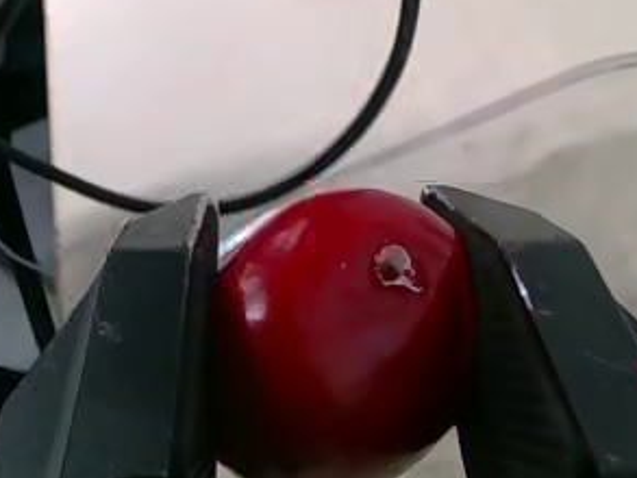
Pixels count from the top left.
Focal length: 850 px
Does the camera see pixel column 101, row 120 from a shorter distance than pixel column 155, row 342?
no
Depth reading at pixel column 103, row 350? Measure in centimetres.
about 6.6 centimeters
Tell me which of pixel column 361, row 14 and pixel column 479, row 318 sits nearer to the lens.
pixel column 479, row 318
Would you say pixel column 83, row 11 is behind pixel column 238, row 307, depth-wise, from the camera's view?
yes
